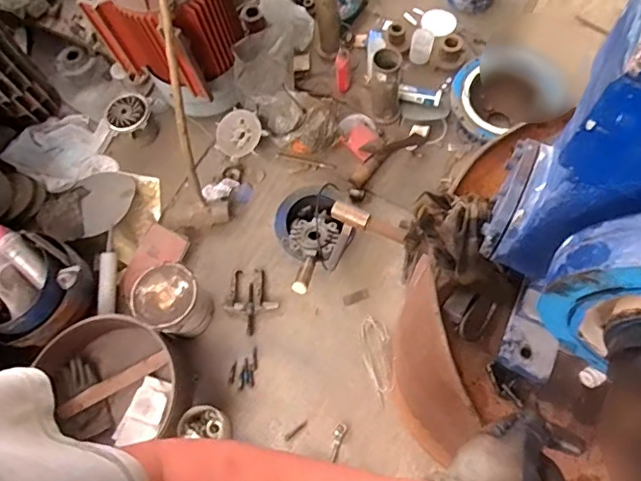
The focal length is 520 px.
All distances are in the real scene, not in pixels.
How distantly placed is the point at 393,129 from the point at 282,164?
0.41 metres

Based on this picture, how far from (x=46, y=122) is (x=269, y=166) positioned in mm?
769

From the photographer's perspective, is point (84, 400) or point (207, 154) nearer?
point (84, 400)

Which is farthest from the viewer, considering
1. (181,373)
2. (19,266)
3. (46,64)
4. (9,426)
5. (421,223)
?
(46,64)

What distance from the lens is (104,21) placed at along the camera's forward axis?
144.5 centimetres

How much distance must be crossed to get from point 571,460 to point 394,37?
1624mm

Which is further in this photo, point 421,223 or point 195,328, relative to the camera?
point 195,328

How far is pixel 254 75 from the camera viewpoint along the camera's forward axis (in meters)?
1.61

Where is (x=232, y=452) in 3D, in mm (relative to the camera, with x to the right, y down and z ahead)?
(-67, 160, 407)

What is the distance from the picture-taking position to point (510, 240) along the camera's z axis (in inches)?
21.51

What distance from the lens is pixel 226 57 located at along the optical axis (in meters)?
1.59

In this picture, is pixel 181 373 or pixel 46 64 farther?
pixel 46 64

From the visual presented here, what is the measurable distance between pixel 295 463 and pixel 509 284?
37.8cm

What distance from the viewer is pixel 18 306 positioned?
4.648ft

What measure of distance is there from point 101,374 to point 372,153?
42.51 inches

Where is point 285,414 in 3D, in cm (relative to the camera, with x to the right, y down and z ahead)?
(-9.8, 48.8, 150.3)

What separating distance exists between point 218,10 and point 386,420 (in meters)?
1.26

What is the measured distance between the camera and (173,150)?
175.4 centimetres

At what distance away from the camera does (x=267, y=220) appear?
1699 mm

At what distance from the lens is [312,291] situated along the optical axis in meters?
1.59

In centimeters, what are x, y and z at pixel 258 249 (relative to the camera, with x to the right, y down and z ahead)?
(-20.1, 2.9, 170.6)

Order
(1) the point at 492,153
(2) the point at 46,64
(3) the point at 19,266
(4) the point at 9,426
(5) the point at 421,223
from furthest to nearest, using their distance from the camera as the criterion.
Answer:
1. (2) the point at 46,64
2. (3) the point at 19,266
3. (1) the point at 492,153
4. (5) the point at 421,223
5. (4) the point at 9,426

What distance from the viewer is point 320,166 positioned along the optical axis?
1746 millimetres
